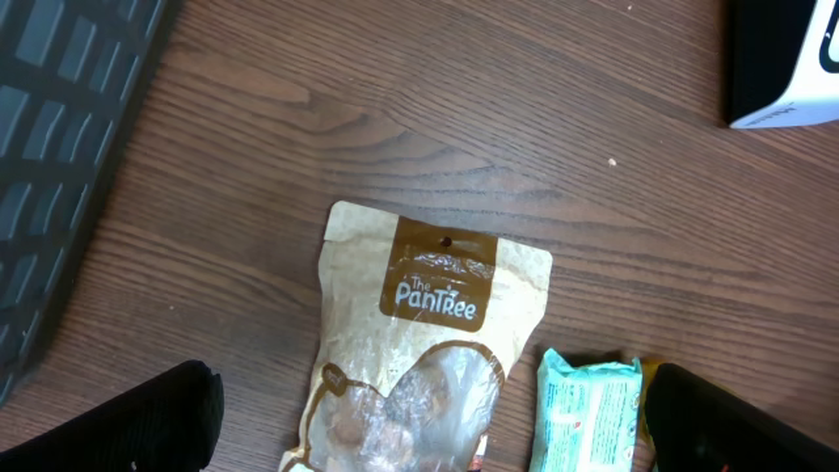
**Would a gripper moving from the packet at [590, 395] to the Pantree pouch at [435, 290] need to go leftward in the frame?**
Yes.

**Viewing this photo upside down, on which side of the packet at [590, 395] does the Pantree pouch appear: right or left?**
Right.

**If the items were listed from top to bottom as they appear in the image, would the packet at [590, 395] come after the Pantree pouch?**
Yes.

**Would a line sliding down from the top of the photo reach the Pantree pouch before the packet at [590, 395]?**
Yes.

